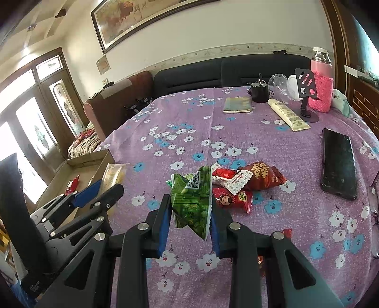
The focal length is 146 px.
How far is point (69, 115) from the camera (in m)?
2.235
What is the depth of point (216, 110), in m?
0.402
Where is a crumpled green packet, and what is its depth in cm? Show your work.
Pixel: (192, 201)
Edges: (171, 202), (212, 202)
Span in pixels = 212 - 171 = 41 px
Real span ≈ 3.0 cm
Distance = focal length × real span / span in pixels = 146 × 3.0 / 41 = 10.7 cm
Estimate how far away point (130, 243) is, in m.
0.061
